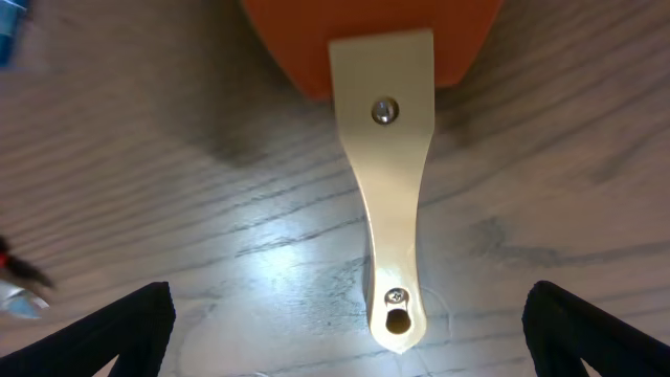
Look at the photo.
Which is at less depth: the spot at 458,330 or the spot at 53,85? spot at 53,85
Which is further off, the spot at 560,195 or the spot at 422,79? spot at 560,195
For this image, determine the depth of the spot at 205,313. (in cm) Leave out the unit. 16.1
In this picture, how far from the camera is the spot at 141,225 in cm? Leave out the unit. 14.7
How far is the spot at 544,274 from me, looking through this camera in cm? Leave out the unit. 15.4
